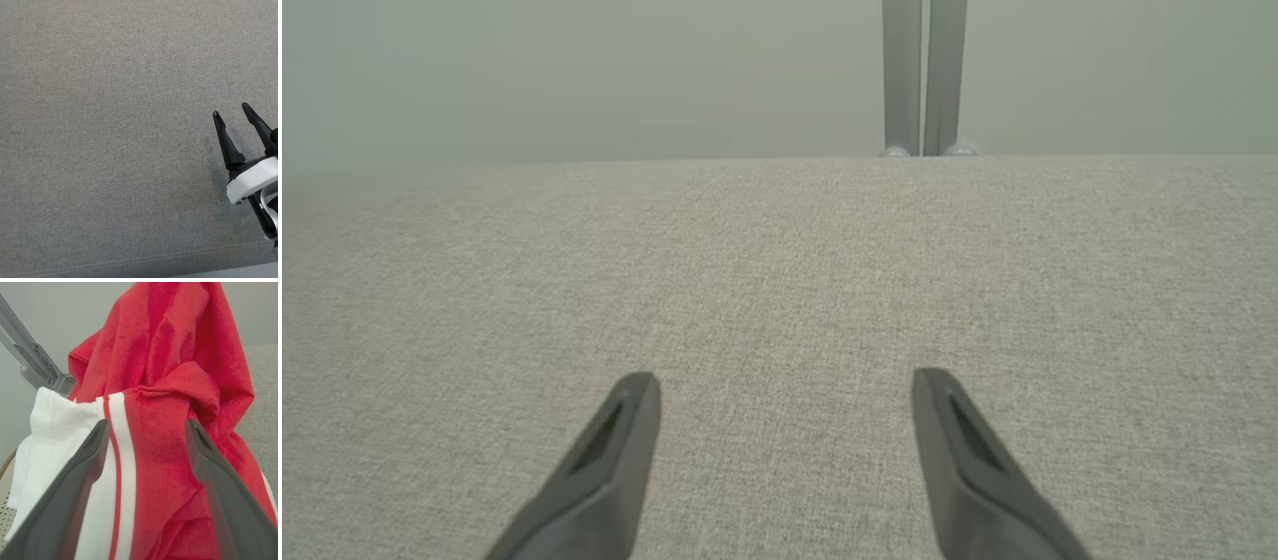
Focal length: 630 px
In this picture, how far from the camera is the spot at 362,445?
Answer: 22.4 centimetres
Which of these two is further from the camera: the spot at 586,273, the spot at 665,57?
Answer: the spot at 665,57
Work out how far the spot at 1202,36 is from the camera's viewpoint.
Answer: 56.5 centimetres
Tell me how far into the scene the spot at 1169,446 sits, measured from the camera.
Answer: 18.8 centimetres
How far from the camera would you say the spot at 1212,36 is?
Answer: 56.3 centimetres
